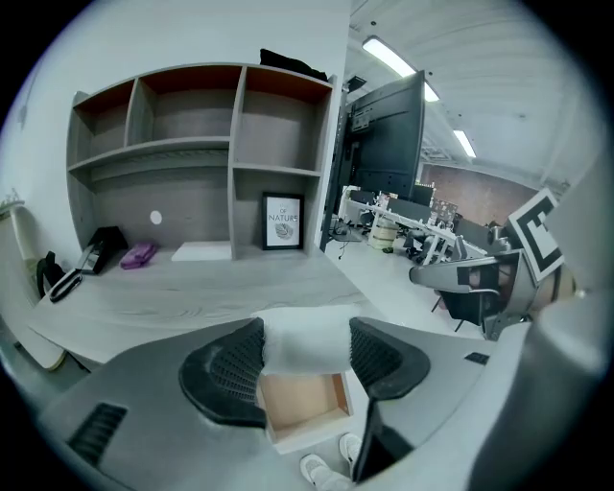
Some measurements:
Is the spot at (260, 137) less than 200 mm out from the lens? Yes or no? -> No
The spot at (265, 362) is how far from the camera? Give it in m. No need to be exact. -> 0.08
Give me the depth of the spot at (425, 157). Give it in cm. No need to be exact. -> 313
